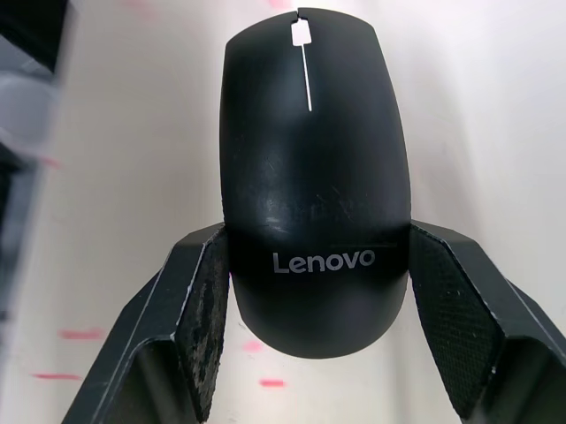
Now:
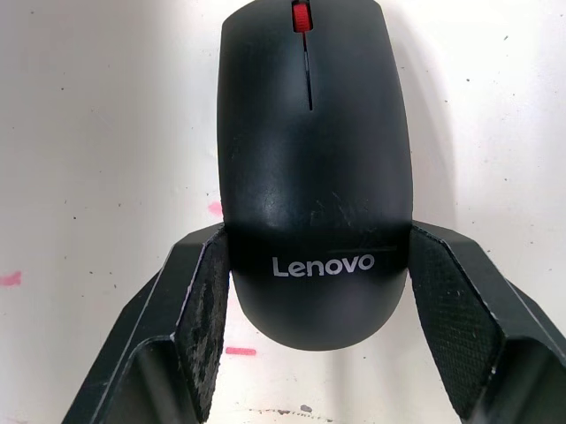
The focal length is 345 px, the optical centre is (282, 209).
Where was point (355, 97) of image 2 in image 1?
moved
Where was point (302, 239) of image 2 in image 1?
moved
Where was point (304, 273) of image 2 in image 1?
moved
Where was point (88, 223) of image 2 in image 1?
hidden
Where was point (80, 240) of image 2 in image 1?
hidden
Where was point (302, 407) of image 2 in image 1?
out of view
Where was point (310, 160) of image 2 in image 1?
moved
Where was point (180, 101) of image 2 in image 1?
hidden
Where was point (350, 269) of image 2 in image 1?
moved
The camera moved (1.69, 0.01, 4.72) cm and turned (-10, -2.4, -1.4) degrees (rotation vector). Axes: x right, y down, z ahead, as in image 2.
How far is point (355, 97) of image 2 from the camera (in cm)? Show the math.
Same point in image 1: it moved, so can't triangulate
Estimated depth ~ 9.1 cm
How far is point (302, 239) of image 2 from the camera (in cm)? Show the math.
Same point in image 1: it moved, so can't triangulate
Estimated depth ~ 8.4 cm
